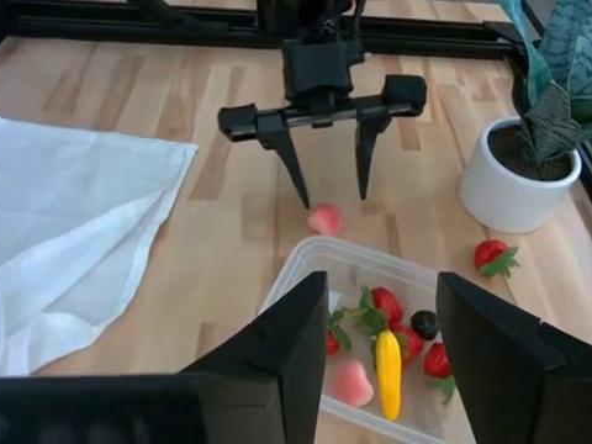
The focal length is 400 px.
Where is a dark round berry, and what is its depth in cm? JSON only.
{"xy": [423, 320], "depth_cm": 32.4}
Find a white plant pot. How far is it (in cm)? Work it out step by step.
Location: (511, 201)
Edges: (473, 155), (558, 204)
Size in the image = √((558 − 473)² + (204 − 155)²) = 98 px
True size ≈ 9.4 cm
Depth = focal length × true size ÷ size in the image = 400 × 9.4 ÷ 98 = 38.4 cm
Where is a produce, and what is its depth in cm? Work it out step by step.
Location: (495, 257)
Edges: (474, 256), (514, 259)
Size in the image = √((514 − 474)² + (259 − 256)²) = 40 px
True size ≈ 3.6 cm
Depth = focal length × true size ÷ size in the image = 400 × 3.6 ÷ 40 = 36.0 cm
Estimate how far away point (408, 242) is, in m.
0.397
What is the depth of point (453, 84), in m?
0.569
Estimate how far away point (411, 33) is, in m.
0.617
